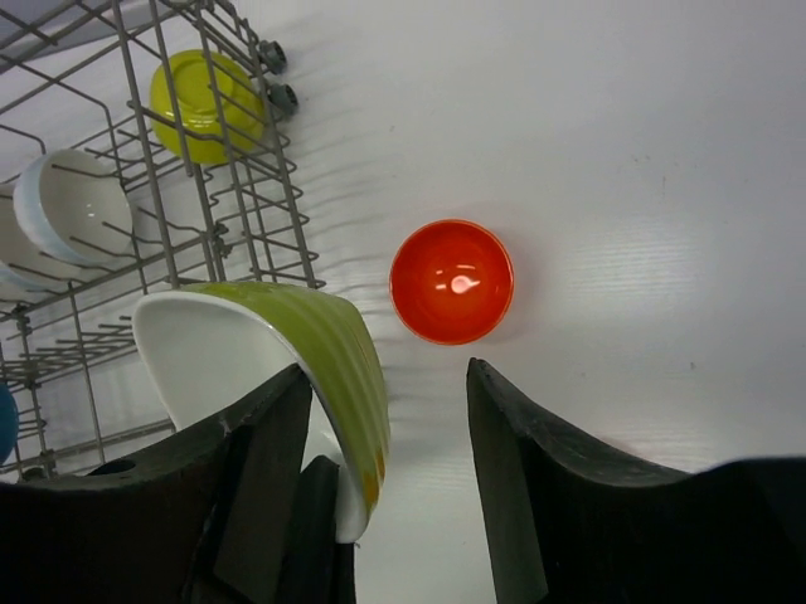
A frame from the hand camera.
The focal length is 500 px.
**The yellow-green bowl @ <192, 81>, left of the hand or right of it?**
Left

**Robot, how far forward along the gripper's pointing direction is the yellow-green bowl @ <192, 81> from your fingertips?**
About 37.5 centimeters

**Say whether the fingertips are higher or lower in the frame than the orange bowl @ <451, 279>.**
Lower

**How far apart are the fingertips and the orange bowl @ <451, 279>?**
About 33.6 centimeters

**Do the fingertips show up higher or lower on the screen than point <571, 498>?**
Higher

